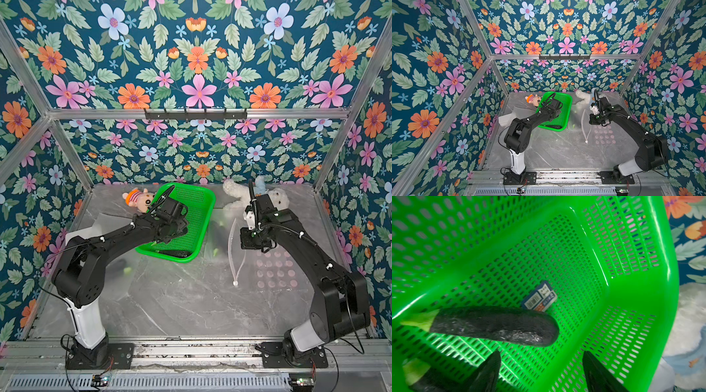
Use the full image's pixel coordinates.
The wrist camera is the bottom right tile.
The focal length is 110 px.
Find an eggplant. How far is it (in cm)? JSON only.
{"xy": [494, 324], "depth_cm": 11.4}
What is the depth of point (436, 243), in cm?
10.5
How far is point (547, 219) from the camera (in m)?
0.178
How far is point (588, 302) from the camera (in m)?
0.218
